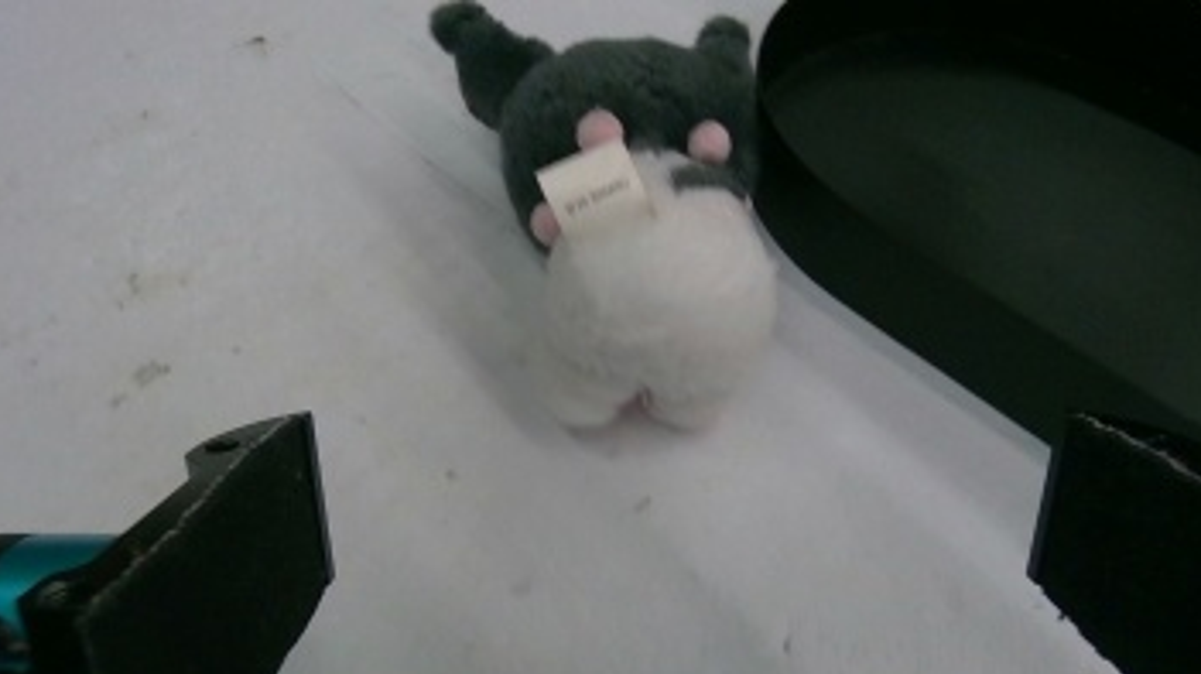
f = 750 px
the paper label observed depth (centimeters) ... 14
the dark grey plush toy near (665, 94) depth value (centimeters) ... 17
